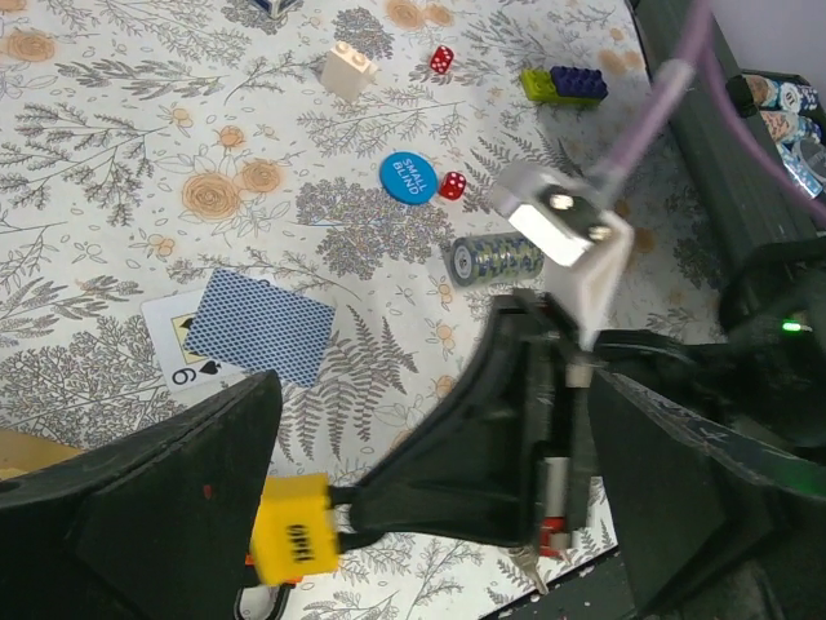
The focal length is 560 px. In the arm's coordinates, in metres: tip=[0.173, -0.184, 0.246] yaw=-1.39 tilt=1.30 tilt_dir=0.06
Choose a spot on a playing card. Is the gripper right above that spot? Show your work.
Playing card: at (189, 368)
Where the gripper would land: (294, 483)
Error right in the picture ≈ -0.073 m
Error up in the picture ≈ 0.066 m
Picture right, in the arm's axes = (cos(yaw), sin(yaw)) = (cos(-1.39), sin(-1.39)) = (0.180, -0.984)
Picture up, in the arm's axes = (-sin(yaw), cos(yaw)) = (0.984, 0.180)
Move = error right * picture right + error up * picture up = -0.073 * (0.180, -0.984) + 0.066 * (0.984, 0.180) = (0.052, 0.084) m
Target = tip + move = (0.173, -0.184) + (0.052, 0.084) = (0.225, -0.100) m
Length of the move = sqrt(0.052^2 + 0.084^2) = 0.099 m
Lined up (within 0.02 m)? 0.099 >= 0.02, so no
